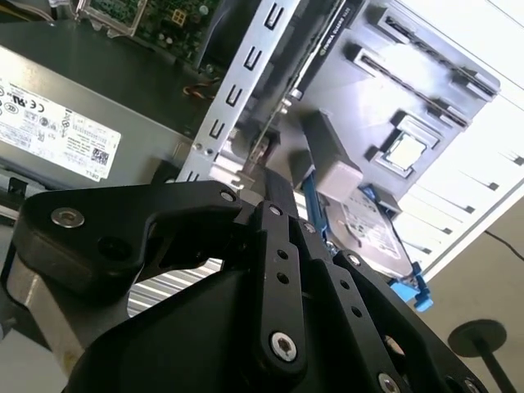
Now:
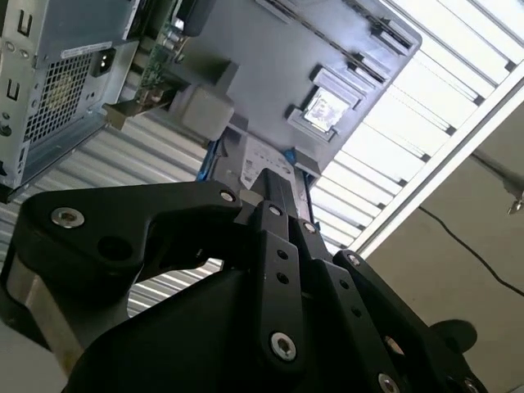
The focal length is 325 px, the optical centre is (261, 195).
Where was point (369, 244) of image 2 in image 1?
[435, 265]
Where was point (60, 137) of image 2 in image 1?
hidden
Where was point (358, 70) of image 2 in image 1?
[442, 116]
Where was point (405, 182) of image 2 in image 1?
[472, 209]
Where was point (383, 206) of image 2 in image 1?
[450, 231]
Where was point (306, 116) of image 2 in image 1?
[388, 157]
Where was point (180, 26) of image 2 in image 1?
[296, 95]
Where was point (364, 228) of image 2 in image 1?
[430, 251]
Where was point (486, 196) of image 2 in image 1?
hidden
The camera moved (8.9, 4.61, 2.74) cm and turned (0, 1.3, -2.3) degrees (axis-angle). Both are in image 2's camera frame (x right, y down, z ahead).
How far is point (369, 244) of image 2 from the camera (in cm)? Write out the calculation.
In image 1: (435, 265)
Lens distortion: small
Corrected for the turn = (435, 265) rotated by (0, -1.3, 2.3) degrees = (423, 271)
Parallax in x = 423 - 369 = 54 px
Pixels from centre = 423 - 261 = 162 px
Depth = (focal length * move right - pixels from centre * move ahead) / parallax = (325 * 8.9 - 162 * 2.74) / 54 = (2892.5 - 443.88) / 54 = 2448.62 / 54 = 45.3 cm
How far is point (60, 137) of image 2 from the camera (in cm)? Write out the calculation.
In image 1: hidden, so can't triangulate
Estimated depth: about 27.7 cm
